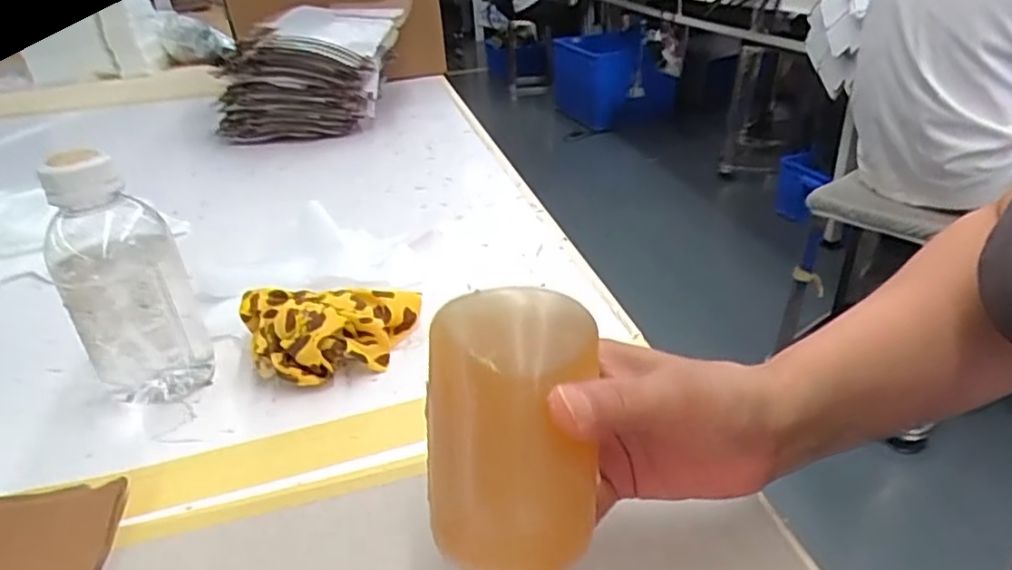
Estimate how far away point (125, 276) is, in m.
0.383
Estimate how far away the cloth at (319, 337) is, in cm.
45.1
